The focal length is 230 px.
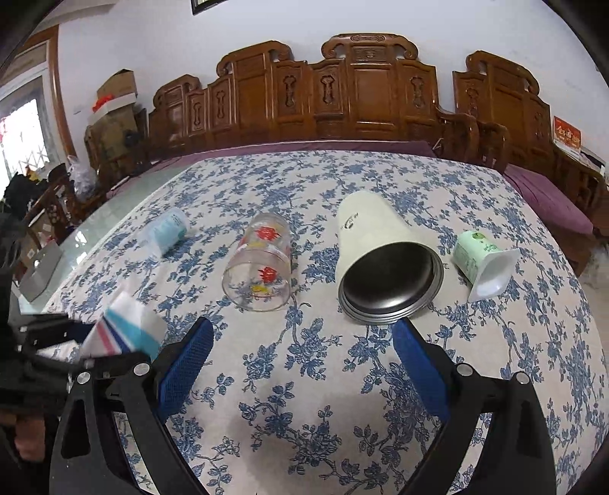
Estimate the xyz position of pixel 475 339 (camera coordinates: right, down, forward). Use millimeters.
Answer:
(166, 80, 170)

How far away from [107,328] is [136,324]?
2.7cm

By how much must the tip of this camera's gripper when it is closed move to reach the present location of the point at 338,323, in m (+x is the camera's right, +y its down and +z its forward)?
(0.032, 0.026, 0.084)

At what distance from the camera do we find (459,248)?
223 mm

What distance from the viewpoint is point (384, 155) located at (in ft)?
1.839

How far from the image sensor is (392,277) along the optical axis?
0.712 ft

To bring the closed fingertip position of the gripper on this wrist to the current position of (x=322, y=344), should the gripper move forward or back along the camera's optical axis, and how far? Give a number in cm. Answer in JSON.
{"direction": "forward", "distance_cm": 7.0}

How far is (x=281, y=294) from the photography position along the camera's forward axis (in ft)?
0.810

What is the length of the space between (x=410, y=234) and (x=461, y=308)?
0.385 feet

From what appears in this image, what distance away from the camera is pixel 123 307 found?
0.138 m

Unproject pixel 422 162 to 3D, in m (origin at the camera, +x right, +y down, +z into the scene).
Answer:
(0.306, -0.243, 0.510)

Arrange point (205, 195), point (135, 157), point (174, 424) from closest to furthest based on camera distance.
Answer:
point (174, 424)
point (205, 195)
point (135, 157)

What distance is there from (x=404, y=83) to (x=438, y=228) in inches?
42.69

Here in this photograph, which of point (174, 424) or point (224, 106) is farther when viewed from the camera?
point (224, 106)

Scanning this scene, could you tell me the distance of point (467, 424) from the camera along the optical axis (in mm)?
42

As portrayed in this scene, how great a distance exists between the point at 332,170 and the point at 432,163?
10.84 inches

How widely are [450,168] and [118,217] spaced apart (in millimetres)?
918

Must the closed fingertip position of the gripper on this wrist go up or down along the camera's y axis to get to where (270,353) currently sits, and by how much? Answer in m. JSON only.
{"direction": "down", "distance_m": 0.050}

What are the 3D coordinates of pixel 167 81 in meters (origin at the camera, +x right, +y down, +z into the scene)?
(-1.083, -1.398, 1.233)

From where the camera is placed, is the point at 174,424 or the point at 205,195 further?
the point at 205,195

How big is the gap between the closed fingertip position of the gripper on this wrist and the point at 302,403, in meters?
0.084

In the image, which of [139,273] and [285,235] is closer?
[285,235]

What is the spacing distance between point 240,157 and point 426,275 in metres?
0.675

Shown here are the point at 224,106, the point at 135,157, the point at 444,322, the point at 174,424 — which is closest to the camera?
the point at 174,424

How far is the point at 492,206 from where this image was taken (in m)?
0.335

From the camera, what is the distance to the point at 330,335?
0.205m

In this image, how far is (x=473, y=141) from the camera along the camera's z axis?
50.3cm
